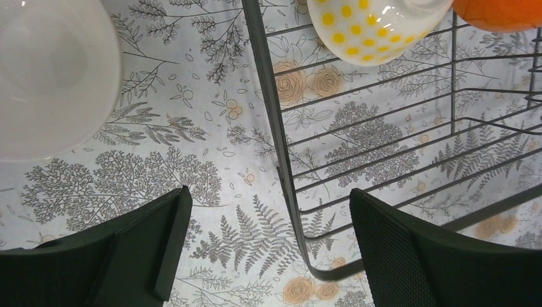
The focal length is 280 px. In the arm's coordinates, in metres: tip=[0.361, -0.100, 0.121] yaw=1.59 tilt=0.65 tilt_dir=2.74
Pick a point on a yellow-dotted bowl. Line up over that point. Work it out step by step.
Yellow-dotted bowl: pixel (367, 29)
Spot straight below the gripper: (234, 144)
Offset right in the image ≈ 0.086 m
Offset up in the image ≈ 0.092 m
Image right, in the arm's axes = (cos(yaw), sin(yaw)) = (cos(1.59), sin(1.59)) = (-0.019, 1.000)
Image up, in the arm's axes = (-sin(yaw), cos(yaw)) = (-1.000, -0.019)
Move = offset right * image right + offset up * image up = 0.086 * (-0.019, 1.000) + 0.092 * (-1.000, -0.019) = (-0.094, 0.084) m
New position = tip + move = (0.361, -0.100) + (-0.094, 0.084) = (0.267, -0.016) m
Distance to move = sqrt((-0.094)^2 + 0.084^2) = 0.126 m
Lined up before the move (within 0.02 m)? 0.126 >= 0.02, so no
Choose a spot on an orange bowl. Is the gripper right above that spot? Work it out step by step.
Orange bowl: pixel (505, 16)
Spot straight below the gripper: (234, 144)
Offset right in the image ≈ 0.191 m
Offset up in the image ≈ 0.103 m
Image right, in the arm's axes = (cos(yaw), sin(yaw)) = (cos(1.59), sin(1.59)) = (-0.019, 1.000)
Image up, in the arm's axes = (-sin(yaw), cos(yaw)) = (-1.000, -0.019)
Move = offset right * image right + offset up * image up = 0.191 * (-0.019, 1.000) + 0.103 * (-1.000, -0.019) = (-0.107, 0.189) m
New position = tip + move = (0.361, -0.100) + (-0.107, 0.189) = (0.254, 0.089) m
Distance to move = sqrt((-0.107)^2 + 0.189^2) = 0.217 m
Lined up (within 0.02 m)? 0.217 >= 0.02, so no
